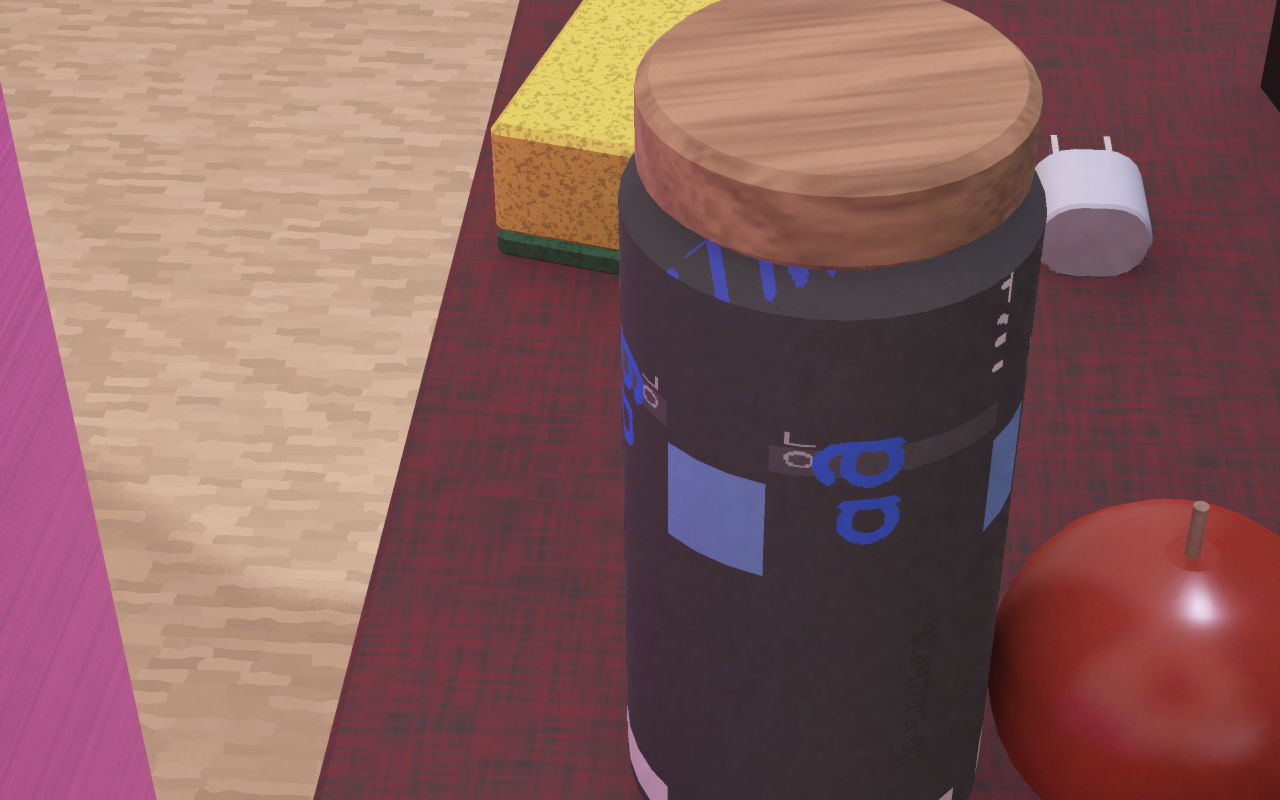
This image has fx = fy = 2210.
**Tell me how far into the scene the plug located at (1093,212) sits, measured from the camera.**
about 0.50 m

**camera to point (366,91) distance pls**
about 2.27 m

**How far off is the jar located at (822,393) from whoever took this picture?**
about 0.30 m

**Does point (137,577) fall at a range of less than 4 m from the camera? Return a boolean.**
true

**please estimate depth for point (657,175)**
about 0.30 m

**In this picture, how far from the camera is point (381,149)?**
about 2.18 m

